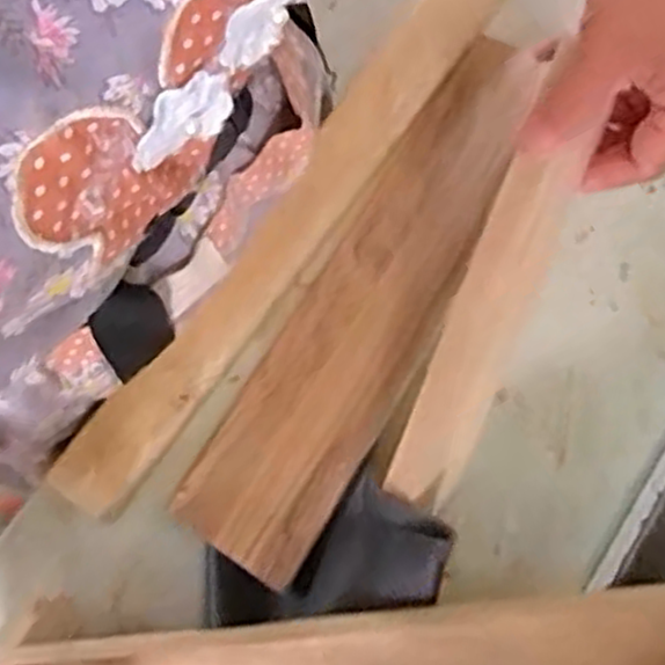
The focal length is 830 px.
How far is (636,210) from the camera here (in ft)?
1.589

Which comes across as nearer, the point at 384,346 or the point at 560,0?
the point at 384,346

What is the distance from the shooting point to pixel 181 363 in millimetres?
415

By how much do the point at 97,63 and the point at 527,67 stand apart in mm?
325

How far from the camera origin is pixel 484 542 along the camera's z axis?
434 millimetres

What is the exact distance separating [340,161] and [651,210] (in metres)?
0.185

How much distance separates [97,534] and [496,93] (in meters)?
0.315

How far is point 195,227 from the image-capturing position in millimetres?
349

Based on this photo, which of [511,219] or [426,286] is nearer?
[511,219]

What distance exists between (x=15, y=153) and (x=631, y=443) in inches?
14.10

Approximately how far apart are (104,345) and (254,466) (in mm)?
103

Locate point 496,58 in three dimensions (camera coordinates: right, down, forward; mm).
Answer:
(94, -158, 468)

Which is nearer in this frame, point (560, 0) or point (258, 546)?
point (258, 546)

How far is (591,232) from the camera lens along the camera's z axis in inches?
18.68

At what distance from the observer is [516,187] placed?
35.1 cm

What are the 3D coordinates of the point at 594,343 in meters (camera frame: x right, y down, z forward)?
(0.139, 0.004, 0.462)

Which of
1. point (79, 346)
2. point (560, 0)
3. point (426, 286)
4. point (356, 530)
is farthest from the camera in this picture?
point (560, 0)

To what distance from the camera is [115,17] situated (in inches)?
7.23

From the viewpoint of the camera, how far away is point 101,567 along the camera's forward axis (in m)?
0.424

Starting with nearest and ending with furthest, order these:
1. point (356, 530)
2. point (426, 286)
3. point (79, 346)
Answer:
1. point (79, 346)
2. point (356, 530)
3. point (426, 286)

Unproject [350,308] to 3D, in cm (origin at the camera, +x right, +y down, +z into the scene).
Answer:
(0.9, -1.4, 43.3)

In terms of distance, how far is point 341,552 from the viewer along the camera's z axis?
392 millimetres

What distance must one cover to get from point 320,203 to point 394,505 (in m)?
0.156
